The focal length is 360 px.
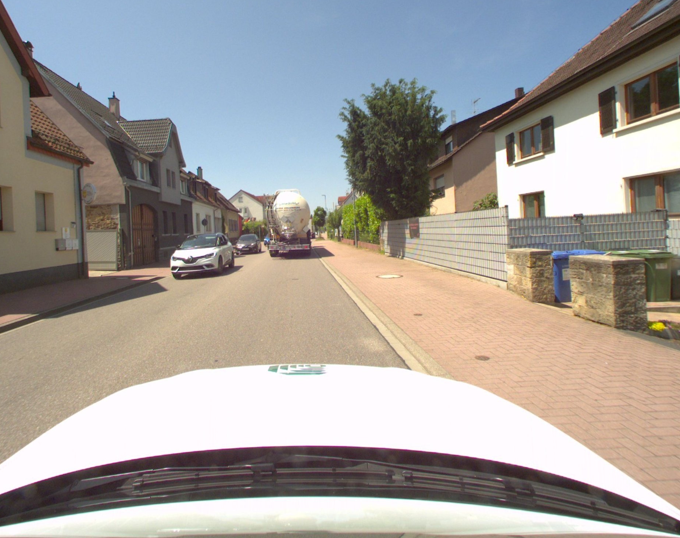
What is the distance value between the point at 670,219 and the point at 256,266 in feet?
42.5

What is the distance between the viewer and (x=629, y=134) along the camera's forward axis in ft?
36.5

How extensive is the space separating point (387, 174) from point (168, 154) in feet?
50.7

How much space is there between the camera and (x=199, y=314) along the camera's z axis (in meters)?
6.54

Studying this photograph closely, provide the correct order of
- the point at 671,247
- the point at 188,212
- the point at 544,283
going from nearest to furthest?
the point at 544,283
the point at 671,247
the point at 188,212

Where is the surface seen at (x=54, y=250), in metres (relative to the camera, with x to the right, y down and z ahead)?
(-9.97, -0.59, 11.21)

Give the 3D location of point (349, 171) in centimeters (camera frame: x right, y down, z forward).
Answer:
(34, -444, 1626)

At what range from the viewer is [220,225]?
131ft

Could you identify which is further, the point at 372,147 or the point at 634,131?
the point at 372,147

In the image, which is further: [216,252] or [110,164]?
[110,164]

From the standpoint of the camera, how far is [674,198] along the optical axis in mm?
10538

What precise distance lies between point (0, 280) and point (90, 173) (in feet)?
30.2

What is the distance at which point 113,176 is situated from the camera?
53.1ft

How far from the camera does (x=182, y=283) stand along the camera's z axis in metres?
11.1

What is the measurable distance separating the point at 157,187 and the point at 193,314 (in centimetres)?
1744

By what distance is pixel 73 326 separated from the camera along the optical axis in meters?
6.00

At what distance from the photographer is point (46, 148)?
1044 centimetres

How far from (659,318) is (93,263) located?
2001 centimetres

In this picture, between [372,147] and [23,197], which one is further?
[372,147]

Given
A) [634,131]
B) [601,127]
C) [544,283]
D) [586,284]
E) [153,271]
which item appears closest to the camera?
[586,284]

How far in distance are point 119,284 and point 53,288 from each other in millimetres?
1900

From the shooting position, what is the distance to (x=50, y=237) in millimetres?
11017

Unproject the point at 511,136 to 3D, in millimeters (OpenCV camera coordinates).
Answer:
(7434, -5821, 16374)
